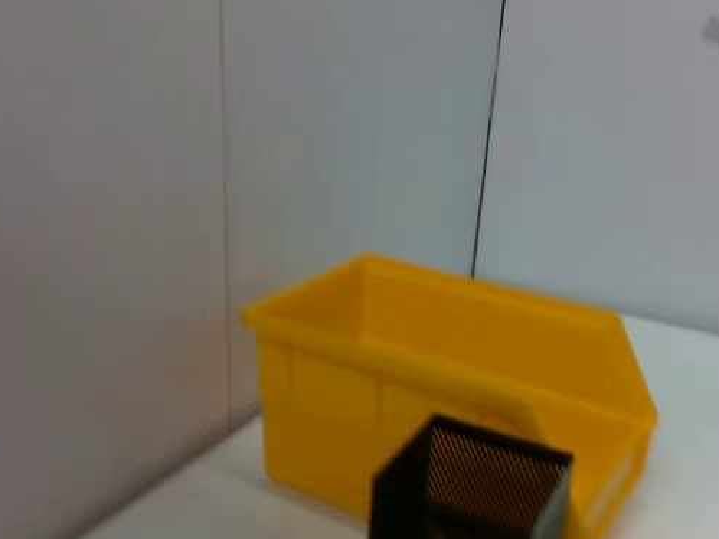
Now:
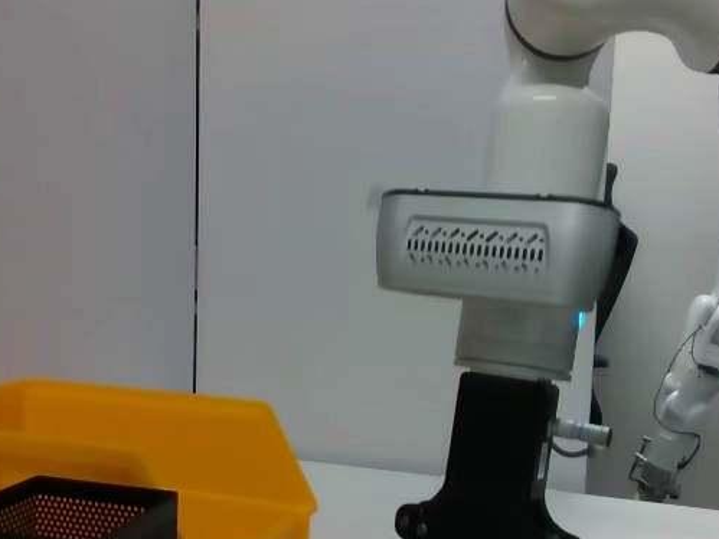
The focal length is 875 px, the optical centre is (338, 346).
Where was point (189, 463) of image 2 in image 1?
[527, 360]
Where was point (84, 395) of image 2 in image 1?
[424, 281]
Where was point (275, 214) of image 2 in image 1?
[592, 43]
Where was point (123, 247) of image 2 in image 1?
[433, 88]
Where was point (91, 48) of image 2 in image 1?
out of view
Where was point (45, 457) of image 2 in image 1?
[429, 383]
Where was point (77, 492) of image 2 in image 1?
[471, 433]
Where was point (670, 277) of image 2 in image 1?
out of view
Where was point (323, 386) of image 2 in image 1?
[620, 235]
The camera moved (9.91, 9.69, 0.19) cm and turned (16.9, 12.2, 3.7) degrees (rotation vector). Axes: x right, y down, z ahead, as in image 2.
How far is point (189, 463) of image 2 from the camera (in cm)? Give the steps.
Match in image 1: (527, 360)
Lens distortion: small
With the camera's turn undone = (527, 360) rotated by (-16.9, -12.2, -3.7) degrees = (350, 618)
Parallax in x = 350 - 189 = 161 px
Pixels from centre = 350 - 338 = 12 px
Depth = (focal length * move right - pixels from centre * move ahead) / parallax = (875 * 9.91 - 12 * 0.19) / 161 = (8671.25 - 2.28) / 161 = 8668.97 / 161 = 53.8 cm
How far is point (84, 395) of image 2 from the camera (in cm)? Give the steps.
Match in image 1: (424, 281)
Lens distortion: small
With the camera's turn undone = (424, 281) rotated by (-16.9, -12.2, -3.7) degrees = (240, 544)
Parallax in x = 240 - 84 = 156 px
Pixels from centre = 240 - 338 = -98 px
Depth = (focal length * move right - pixels from centre * move ahead) / parallax = (875 * 9.91 - (-98) * 0.19) / 156 = (8671.25 - (-18.62)) / 156 = 8689.87 / 156 = 55.7 cm
